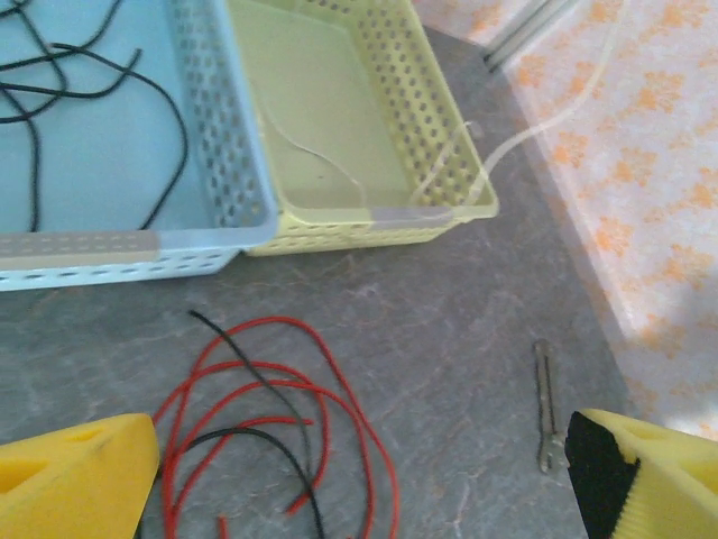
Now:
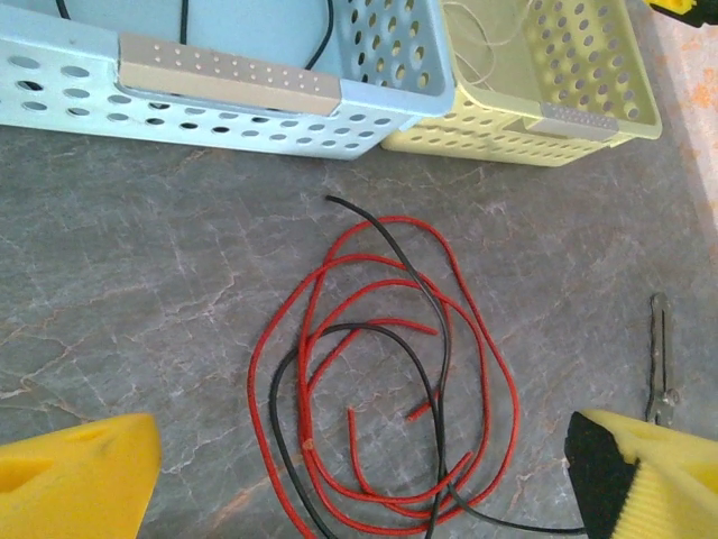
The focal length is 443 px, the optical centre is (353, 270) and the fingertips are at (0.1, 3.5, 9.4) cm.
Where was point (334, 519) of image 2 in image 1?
out of view
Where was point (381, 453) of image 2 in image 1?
out of view
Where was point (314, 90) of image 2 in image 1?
[131, 247]
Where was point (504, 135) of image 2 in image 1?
[354, 232]
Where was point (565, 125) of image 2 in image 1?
[399, 222]
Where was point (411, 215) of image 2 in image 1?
[280, 313]
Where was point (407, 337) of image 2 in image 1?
[282, 432]
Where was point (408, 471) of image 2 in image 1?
out of view
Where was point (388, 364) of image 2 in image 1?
[264, 462]
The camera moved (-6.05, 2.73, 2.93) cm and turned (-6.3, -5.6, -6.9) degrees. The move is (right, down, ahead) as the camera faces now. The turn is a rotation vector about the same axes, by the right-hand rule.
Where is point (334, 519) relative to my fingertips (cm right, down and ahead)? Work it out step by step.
In image 1: out of view, so can't triangulate
Depth by eye ~ 22.0 cm
Right of the camera = (x - centre x) * depth / focal length = (334 - 353) * 22.0 / 443 = -0.9 cm
Down from the camera = (y - centre y) * depth / focal length = (519 - 270) * 22.0 / 443 = 12.4 cm
From the fingertips = (right, down, depth) - fingertips = (-0.9, 12.4, 22.0) - (0.1, 3.5, 9.4) = (-1.0, 8.9, 12.6) cm
Is that point where the fingertips would close? no
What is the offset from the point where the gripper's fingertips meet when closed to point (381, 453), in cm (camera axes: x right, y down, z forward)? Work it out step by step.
In image 1: out of view, so can't triangulate
Depth by eye ~ 24.2 cm
Right of the camera = (x - centre x) * depth / focal length = (381 - 353) * 24.2 / 443 = 1.5 cm
Down from the camera = (y - centre y) * depth / focal length = (453 - 270) * 24.2 / 443 = 10.0 cm
From the fingertips = (right, down, depth) - fingertips = (1.5, 10.0, 24.2) - (0.1, 3.5, 9.4) = (1.4, 6.5, 14.8) cm
Is that point where the fingertips would close? no
